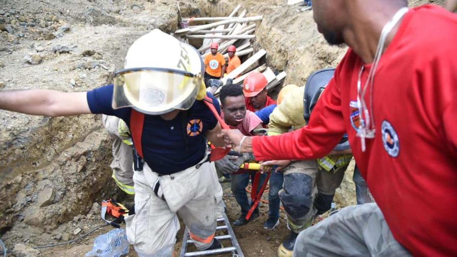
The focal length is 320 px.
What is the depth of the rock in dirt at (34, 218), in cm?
354.1
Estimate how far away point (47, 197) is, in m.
3.740
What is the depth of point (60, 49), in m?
6.363
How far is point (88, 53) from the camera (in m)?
6.434
